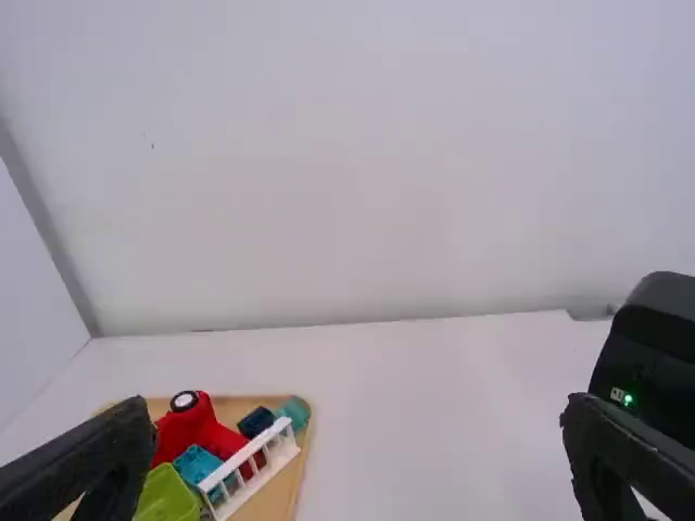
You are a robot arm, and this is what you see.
Operator: Is the surface at 414,365 nearer the camera than the surface at 165,419, or is it the reverse? Reply in plain English.
Robot: The surface at 165,419 is the nearer one.
Operator: How far into the scene is the surface at 86,113, counting from the camera? Round it. Reply in plain English.
Robot: The surface at 86,113 sits about 54 cm away.
Operator: The surface at 445,392 closer than the surface at 126,264?
Robot: Yes.
Operator: Which is closer to the camera if you compare the surface at 670,223 and the surface at 565,47? Reply in plain English.
Robot: Going with the surface at 565,47.
Operator: how far apart the surface at 414,365 and the surface at 86,113
Round it. Reply in plain English.
Robot: Roughly 53 cm.
